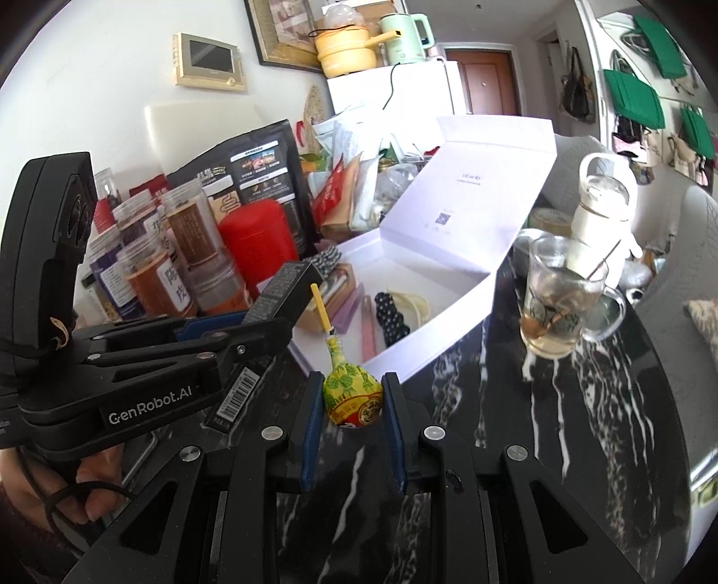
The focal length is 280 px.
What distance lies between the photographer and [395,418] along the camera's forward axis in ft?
0.287

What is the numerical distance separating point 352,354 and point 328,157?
580 mm

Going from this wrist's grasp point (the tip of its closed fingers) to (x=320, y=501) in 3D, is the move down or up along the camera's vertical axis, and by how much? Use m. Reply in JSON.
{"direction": "down", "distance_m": 0.126}

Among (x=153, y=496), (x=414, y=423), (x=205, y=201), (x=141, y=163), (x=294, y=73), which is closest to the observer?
(x=153, y=496)

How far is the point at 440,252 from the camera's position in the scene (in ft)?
1.144

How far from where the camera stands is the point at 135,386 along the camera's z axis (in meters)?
0.062

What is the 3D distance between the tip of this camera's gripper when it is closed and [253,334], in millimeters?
57

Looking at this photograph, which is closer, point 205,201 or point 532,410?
point 532,410

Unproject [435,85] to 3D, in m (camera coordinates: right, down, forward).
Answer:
(0.304, -0.817, 0.745)

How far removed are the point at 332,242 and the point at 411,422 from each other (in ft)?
1.455

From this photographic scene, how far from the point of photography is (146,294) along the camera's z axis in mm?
246

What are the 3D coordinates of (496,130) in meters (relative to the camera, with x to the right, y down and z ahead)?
(0.226, -0.278, 0.327)

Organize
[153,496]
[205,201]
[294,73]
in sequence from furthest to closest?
[294,73] > [205,201] > [153,496]

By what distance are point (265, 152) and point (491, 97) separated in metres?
3.806

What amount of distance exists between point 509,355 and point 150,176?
2.004 ft

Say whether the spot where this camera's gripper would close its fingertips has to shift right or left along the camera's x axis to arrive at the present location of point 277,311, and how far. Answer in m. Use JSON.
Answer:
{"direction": "left", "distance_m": 0.045}

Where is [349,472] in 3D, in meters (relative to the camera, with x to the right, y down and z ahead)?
(-0.003, 0.142, 0.206)

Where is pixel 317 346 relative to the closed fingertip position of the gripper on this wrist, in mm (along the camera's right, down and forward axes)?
(-44, 12, 204)

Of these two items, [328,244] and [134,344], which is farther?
[328,244]

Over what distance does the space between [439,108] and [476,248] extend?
849mm

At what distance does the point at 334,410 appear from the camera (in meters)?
0.107

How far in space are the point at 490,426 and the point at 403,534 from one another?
4.71 inches

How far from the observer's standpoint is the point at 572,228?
0.975 ft

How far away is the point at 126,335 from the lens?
117 millimetres

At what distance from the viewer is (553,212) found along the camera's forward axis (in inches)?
16.51

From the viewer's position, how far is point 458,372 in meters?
0.265

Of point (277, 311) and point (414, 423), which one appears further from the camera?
point (277, 311)
